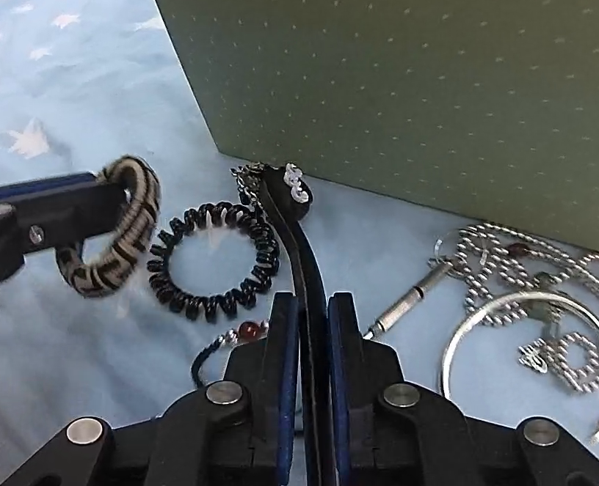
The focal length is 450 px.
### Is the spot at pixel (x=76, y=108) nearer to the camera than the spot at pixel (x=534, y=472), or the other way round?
the spot at pixel (x=534, y=472)

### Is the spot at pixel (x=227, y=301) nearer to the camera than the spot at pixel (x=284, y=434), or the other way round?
the spot at pixel (x=284, y=434)

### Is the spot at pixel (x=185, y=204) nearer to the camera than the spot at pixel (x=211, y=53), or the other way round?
the spot at pixel (x=211, y=53)

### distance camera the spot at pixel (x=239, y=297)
162 mm

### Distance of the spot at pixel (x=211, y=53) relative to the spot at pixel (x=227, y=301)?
91 mm

